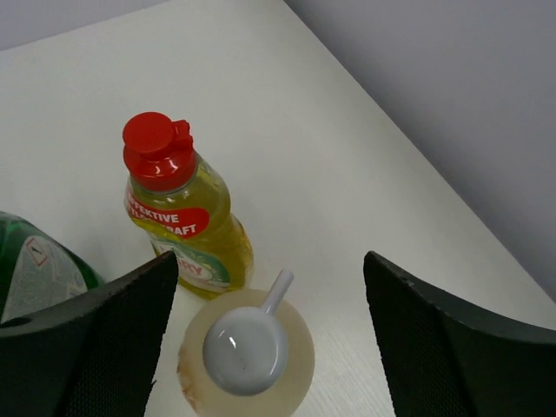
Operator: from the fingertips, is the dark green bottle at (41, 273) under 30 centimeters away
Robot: Yes.
